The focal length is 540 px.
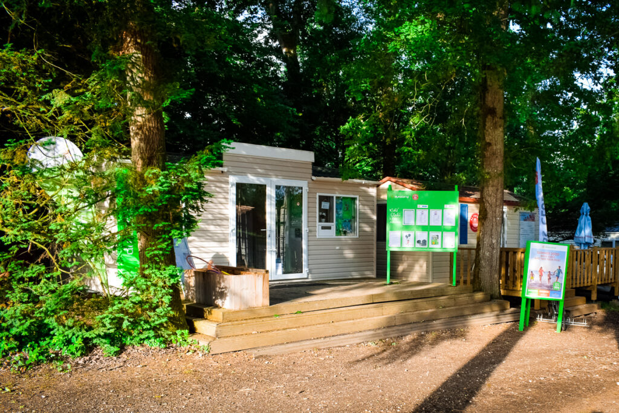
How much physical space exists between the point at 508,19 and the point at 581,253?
505 centimetres

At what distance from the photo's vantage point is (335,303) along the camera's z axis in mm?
8469

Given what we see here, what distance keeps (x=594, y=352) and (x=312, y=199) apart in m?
6.19

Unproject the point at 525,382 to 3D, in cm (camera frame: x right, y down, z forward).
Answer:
(250, 204, 631)

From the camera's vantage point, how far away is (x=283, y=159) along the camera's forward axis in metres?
11.4

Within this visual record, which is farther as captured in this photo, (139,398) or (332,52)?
(332,52)

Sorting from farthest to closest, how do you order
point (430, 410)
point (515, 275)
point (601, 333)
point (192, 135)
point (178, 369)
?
point (192, 135), point (515, 275), point (601, 333), point (178, 369), point (430, 410)

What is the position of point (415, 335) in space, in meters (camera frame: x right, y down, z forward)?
(1.69, 2.05, 8.66)

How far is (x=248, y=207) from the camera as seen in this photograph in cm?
1091

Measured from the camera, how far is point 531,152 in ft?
39.5

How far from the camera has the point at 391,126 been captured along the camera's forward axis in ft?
42.0

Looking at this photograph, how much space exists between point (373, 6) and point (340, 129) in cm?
567

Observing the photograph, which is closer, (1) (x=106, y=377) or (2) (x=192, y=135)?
(1) (x=106, y=377)

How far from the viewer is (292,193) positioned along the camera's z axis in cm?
1158

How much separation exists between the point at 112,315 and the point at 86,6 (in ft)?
14.5

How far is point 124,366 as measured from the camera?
20.1 feet

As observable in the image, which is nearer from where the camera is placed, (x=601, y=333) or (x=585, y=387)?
(x=585, y=387)

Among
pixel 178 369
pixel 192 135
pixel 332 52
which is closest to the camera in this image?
pixel 178 369

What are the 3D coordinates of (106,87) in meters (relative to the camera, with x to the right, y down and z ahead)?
(-2.50, -1.46, 6.68)

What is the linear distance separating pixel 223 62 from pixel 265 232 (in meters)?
8.29

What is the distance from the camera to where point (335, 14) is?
19.2 meters

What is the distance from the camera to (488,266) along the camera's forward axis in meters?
11.0

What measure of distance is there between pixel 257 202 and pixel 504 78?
535 centimetres
